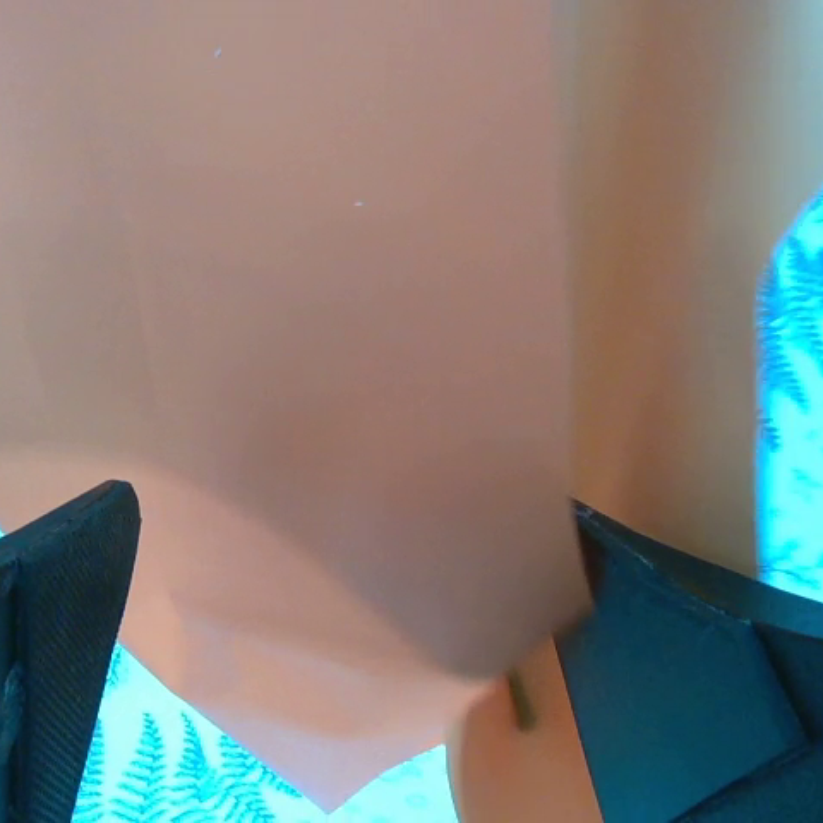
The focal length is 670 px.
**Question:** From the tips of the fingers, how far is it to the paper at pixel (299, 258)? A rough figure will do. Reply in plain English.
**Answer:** Measured from the fingertips, the paper at pixel (299, 258) is 10 cm away.

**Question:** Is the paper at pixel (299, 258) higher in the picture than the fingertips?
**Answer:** Yes.

